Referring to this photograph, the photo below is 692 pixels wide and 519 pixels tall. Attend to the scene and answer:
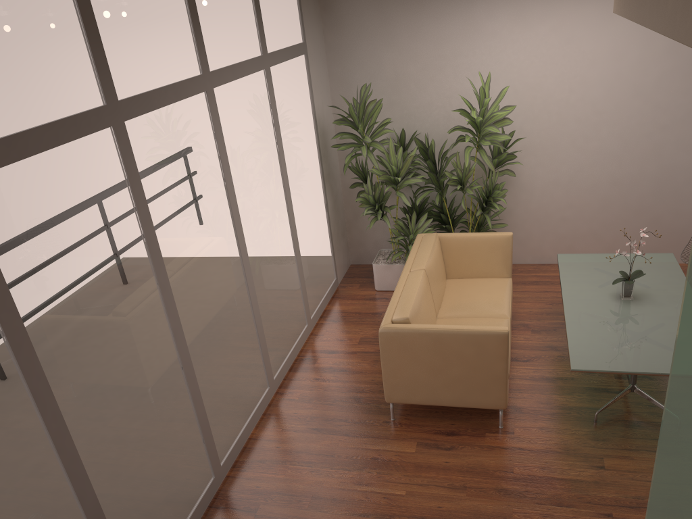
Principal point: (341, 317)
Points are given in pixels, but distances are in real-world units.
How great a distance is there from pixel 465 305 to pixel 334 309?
5.23ft

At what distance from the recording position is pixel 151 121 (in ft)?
10.5

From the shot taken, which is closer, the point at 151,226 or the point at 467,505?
the point at 151,226

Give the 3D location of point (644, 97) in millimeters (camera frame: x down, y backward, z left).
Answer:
(-2026, -5499, -2792)

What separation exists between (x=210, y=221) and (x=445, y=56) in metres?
3.28

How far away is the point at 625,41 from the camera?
532cm

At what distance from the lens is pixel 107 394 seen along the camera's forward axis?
9.53ft

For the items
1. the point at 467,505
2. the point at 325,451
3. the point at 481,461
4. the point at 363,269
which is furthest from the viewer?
the point at 363,269

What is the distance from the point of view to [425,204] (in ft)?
20.5

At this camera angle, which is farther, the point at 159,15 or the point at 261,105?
the point at 261,105

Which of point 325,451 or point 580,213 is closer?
point 325,451

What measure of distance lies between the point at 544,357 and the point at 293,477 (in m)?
2.32

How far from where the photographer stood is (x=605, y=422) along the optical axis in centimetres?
415

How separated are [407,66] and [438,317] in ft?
8.71

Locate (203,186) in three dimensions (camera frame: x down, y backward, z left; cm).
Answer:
(-82, -374, 87)

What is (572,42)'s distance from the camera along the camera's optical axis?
544 cm

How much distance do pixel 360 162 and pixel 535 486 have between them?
13.2 feet

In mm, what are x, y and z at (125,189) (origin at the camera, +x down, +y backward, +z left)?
(-643, -2999, 1087)

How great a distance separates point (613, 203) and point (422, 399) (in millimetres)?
3280

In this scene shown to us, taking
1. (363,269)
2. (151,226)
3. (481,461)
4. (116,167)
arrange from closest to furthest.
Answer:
(116,167) → (151,226) → (481,461) → (363,269)

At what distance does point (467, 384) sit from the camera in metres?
4.11

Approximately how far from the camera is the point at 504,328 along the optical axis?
388cm

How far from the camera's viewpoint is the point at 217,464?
3.98 meters
